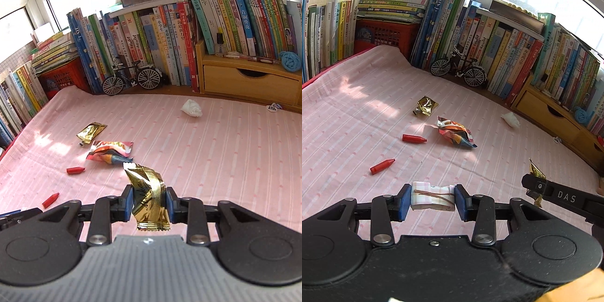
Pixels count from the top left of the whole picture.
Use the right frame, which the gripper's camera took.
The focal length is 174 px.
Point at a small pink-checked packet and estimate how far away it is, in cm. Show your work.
Position in the image: (432, 197)
Endpoints: (432, 209), (433, 185)
Span in the image = sqrt((433 - 432)^2 + (209 - 185)^2) = 24 px
Actual span: about 1.9 cm
Depth = focal length * actual span / span in the image = 174 * 1.9 / 24 = 13.8 cm
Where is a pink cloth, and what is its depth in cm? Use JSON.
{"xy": [331, 130], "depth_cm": 29.9}
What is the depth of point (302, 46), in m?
0.284
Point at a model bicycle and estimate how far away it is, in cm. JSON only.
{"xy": [459, 67], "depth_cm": 50.1}
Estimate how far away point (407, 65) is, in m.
0.504
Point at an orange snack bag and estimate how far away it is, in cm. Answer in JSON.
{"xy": [455, 135], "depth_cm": 33.1}
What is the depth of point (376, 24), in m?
0.438
